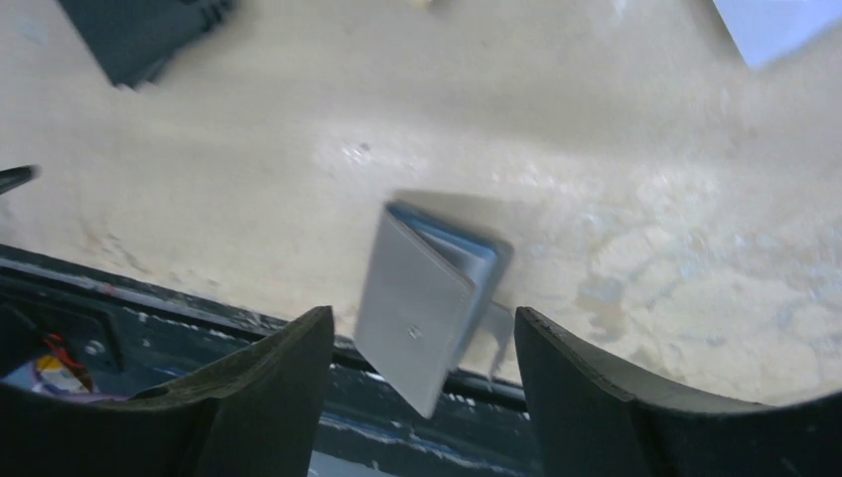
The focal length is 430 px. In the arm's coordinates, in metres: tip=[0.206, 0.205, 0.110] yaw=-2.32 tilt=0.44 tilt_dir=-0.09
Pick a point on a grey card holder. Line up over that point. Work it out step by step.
Grey card holder: at (437, 267)
Going straight down, the gripper lands at: (478, 209)
Offset right in the picture ≈ -0.014 m
Offset up in the picture ≈ -0.020 m
Picture right, in the arm's axes = (cos(yaw), sin(yaw)) = (cos(-2.32), sin(-2.32)) = (-0.681, -0.732)
Picture up, in the arm's axes = (-sin(yaw), cos(yaw)) = (0.732, -0.681)
Move = offset right · picture right + offset up · picture up = -0.014 · (-0.681, -0.732) + (-0.020) · (0.732, -0.681) = (-0.005, 0.024) m
Target = tip + move = (0.206, 0.205) + (-0.005, 0.024) = (0.201, 0.229) m
Length of the move = √((-0.005)² + 0.024²) = 0.025 m
Lined up before moving (within 0.02 m)? 0.025 ≥ 0.02, so no
